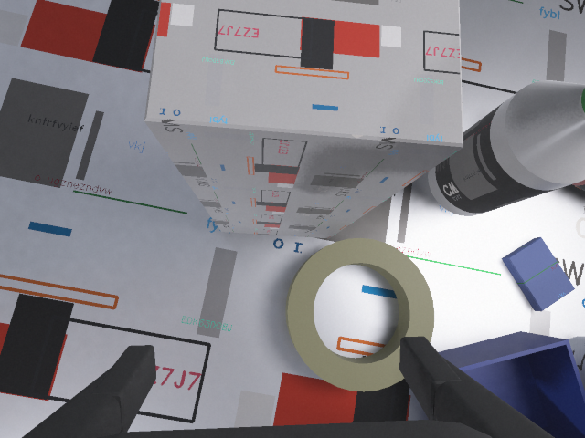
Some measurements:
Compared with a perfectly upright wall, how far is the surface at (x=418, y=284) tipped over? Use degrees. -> 90°
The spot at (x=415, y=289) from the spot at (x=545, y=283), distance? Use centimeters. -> 12.1 cm
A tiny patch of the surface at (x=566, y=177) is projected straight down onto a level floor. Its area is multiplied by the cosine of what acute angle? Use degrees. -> 56°
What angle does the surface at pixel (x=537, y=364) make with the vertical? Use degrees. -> 0°
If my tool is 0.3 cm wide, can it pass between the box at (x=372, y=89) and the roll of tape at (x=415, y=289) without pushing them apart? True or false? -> true
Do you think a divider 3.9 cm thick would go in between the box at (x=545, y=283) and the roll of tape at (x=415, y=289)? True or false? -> true
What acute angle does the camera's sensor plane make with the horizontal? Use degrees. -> 11°
